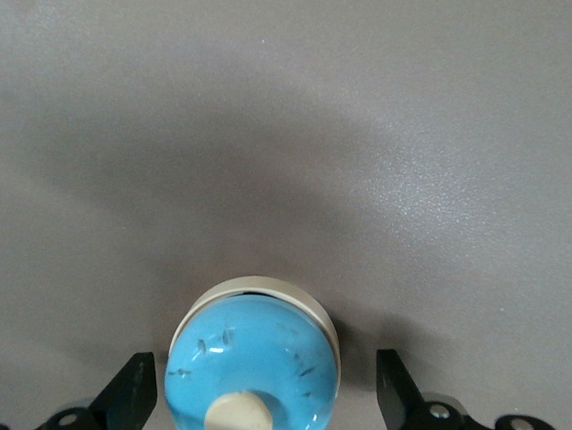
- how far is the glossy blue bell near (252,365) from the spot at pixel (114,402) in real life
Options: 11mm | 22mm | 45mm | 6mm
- 45mm
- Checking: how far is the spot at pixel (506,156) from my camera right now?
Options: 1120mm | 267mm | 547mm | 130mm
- 130mm
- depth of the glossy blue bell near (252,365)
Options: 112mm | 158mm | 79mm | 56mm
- 112mm
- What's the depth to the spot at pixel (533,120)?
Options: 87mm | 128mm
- 128mm
